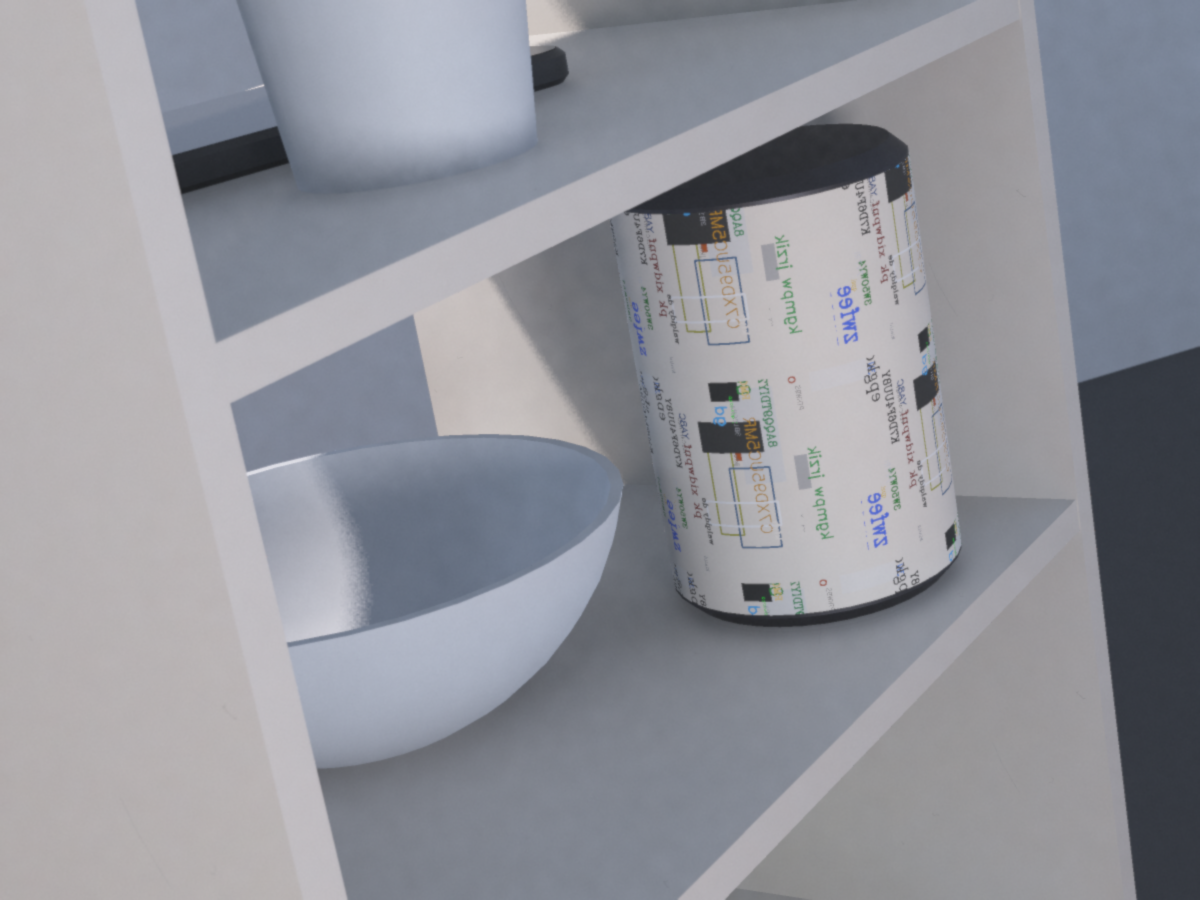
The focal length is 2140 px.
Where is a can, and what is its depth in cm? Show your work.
Position in the image: (792, 380)
Endpoints: (642, 405), (935, 353)
Span in pixels = √((935 - 642)² + (405 - 353)²) = 298 px
Actual span ≈ 7.2 cm
Depth = focal length × actual span / span in pixels = 2140 × 7.2 / 298 = 51.7 cm
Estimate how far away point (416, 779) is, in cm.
47.7
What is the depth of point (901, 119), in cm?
55.9
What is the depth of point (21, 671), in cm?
33.4
